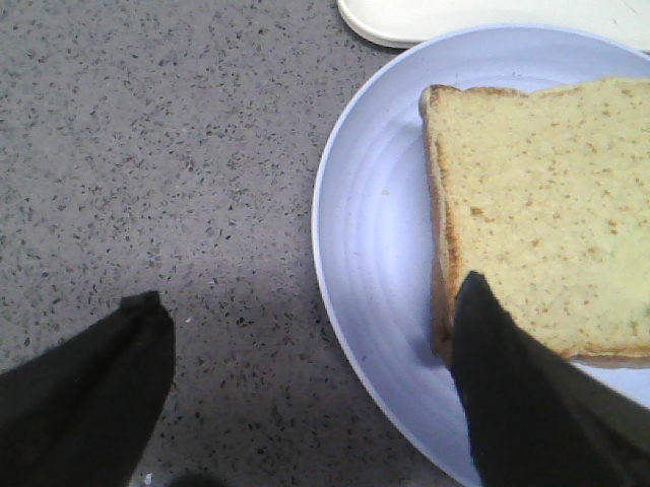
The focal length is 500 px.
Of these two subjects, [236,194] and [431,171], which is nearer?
[431,171]

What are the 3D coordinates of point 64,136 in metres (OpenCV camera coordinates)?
(-0.126, -0.041, 0.243)

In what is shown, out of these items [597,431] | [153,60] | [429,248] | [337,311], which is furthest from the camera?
[153,60]

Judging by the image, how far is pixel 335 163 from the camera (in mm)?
222

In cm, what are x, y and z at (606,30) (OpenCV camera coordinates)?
(16.8, -11.4, 30.0)

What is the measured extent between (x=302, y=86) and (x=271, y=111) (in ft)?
0.074

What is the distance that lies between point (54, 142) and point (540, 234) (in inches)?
8.81

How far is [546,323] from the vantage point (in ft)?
0.637

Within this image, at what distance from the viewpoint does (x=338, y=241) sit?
0.712 feet

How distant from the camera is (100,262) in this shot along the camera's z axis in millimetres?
220

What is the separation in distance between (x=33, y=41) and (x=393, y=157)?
0.198 m

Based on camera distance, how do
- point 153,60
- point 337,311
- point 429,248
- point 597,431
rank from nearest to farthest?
point 597,431 < point 337,311 < point 429,248 < point 153,60

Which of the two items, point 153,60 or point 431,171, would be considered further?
point 153,60

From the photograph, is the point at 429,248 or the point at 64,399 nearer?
the point at 64,399

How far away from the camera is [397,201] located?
0.793 ft

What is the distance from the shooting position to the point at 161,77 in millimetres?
261

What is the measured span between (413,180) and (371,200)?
0.025m

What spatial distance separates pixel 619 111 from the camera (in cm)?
20.3

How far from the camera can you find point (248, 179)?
0.242 m

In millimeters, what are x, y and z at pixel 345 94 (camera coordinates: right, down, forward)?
(11, -68, 267)

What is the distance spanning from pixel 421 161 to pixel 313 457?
0.144 meters

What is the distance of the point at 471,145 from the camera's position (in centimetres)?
20.4

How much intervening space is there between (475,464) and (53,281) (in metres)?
0.187
